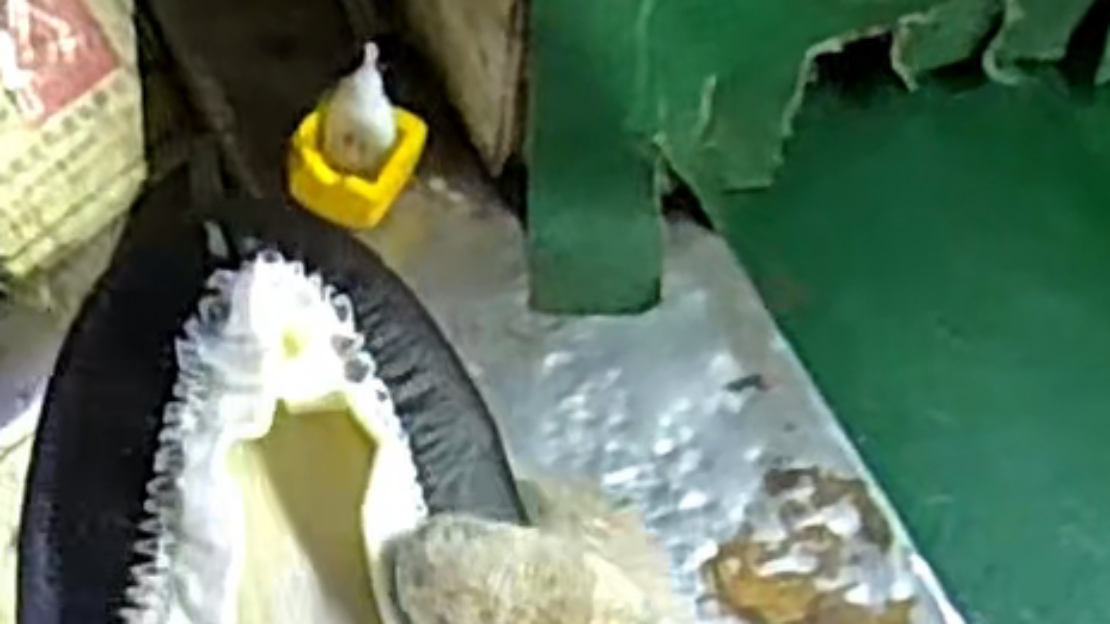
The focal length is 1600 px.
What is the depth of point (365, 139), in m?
0.870
